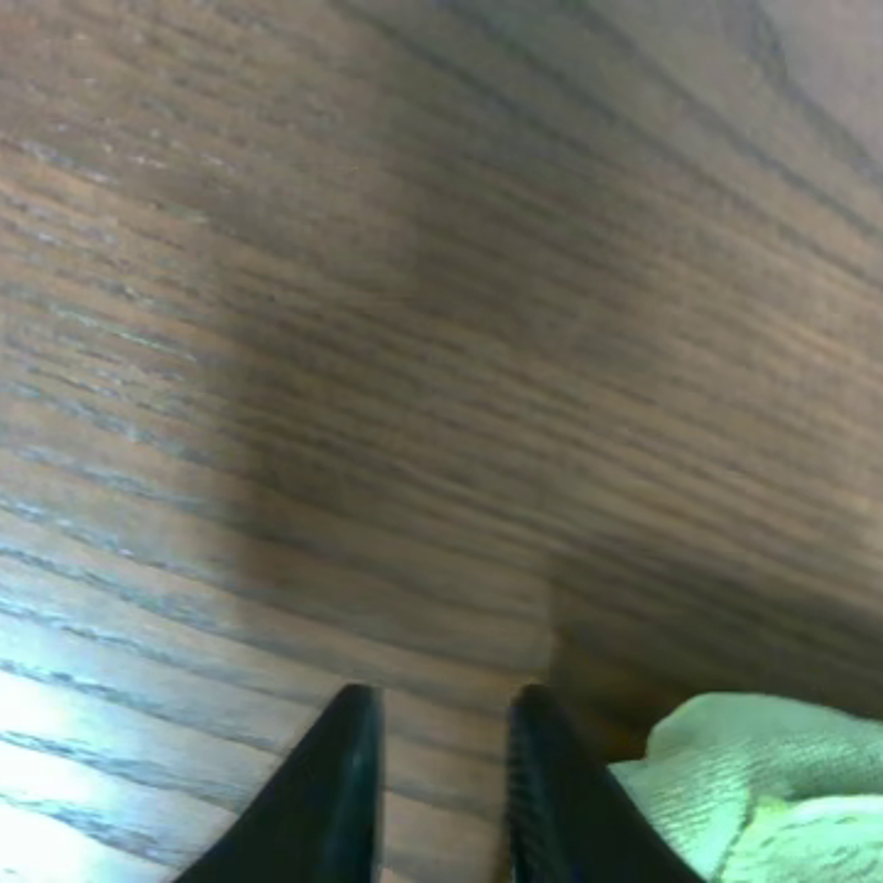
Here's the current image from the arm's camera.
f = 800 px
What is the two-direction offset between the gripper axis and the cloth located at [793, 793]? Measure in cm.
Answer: right 6.9 and down 5.5
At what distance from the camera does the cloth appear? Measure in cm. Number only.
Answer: 15.2
